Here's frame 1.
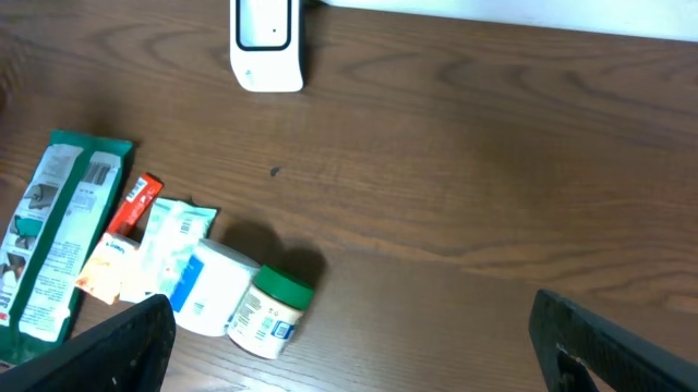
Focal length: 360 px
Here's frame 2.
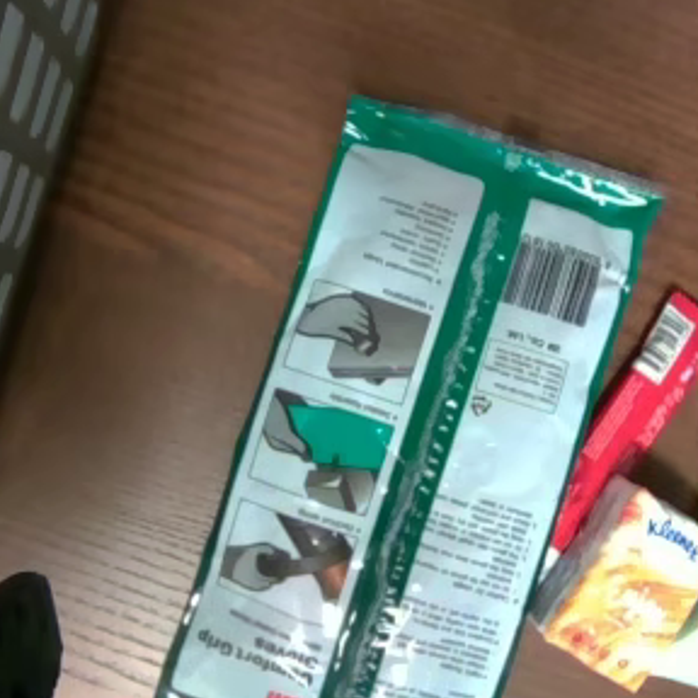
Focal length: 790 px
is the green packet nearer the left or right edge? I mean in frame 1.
Left
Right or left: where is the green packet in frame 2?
Right
